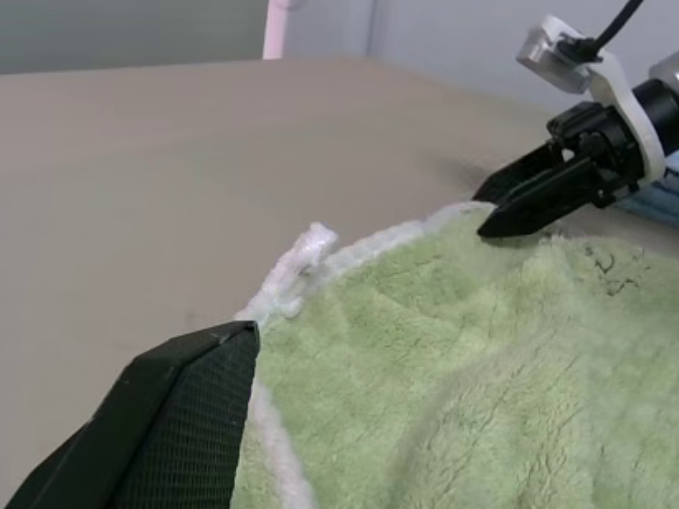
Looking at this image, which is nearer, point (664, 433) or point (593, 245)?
point (664, 433)

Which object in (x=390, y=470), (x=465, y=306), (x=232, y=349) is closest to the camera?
(x=232, y=349)

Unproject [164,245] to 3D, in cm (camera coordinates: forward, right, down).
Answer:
(29.3, -7.5, -0.4)

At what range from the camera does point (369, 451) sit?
19.0 cm

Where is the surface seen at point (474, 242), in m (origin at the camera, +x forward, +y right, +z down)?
(0.322, 0.068, -0.006)

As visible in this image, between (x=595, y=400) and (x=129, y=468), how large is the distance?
19.5cm

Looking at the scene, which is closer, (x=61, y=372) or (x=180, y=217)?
(x=61, y=372)

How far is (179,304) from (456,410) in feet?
0.372

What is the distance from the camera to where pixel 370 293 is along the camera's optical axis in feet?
0.850

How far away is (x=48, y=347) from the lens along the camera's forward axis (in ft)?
0.722

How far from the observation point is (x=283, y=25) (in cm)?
92.1

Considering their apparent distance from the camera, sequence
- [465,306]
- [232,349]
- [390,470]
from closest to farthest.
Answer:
[232,349] → [390,470] → [465,306]

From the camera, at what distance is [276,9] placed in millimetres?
917

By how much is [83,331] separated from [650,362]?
0.213m

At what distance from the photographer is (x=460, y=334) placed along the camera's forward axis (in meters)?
0.254

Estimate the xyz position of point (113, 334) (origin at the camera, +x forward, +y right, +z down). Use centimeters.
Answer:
(22.8, -7.6, 2.8)

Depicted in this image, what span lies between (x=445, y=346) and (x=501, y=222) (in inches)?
4.32

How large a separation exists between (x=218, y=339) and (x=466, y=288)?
0.209 m

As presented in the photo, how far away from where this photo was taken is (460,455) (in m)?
0.178

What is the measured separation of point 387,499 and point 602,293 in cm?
17.2

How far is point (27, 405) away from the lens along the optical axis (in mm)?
196

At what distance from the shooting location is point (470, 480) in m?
0.170

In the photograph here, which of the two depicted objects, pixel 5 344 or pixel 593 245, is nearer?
pixel 5 344
